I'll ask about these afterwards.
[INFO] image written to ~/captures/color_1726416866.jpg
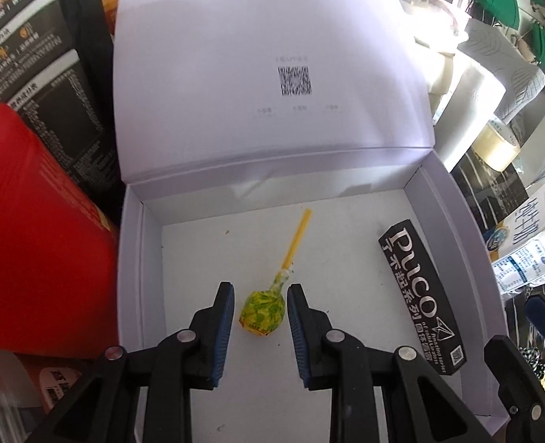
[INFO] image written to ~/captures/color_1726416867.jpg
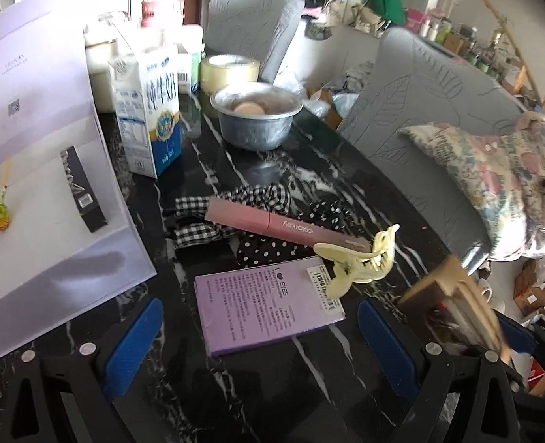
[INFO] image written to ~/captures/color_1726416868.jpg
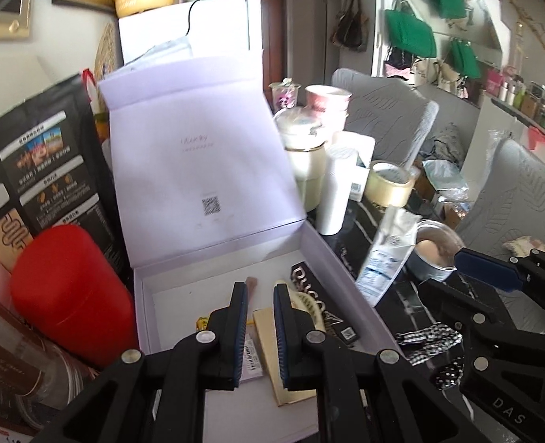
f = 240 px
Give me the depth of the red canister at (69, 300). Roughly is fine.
125 mm
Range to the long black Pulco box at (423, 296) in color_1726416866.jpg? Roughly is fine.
134 mm
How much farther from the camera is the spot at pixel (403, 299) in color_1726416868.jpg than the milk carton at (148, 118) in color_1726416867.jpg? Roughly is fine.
116 mm
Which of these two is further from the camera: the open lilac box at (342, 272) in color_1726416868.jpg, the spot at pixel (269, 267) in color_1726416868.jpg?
the spot at pixel (269, 267) in color_1726416868.jpg
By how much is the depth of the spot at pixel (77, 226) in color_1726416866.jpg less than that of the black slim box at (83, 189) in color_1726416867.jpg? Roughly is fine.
76 mm
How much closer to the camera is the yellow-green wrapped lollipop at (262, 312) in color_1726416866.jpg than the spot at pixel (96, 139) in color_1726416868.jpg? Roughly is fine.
76 mm
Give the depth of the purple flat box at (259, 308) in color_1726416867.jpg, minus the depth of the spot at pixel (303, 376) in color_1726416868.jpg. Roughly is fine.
75 mm
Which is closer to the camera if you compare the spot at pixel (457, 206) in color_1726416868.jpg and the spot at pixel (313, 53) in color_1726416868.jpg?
the spot at pixel (457, 206) in color_1726416868.jpg
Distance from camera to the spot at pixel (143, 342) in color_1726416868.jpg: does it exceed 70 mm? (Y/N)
Y
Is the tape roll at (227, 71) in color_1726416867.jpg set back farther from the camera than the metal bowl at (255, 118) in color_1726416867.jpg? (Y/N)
Y
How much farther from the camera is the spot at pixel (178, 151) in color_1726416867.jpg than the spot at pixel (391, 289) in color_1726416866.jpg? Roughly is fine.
77 mm
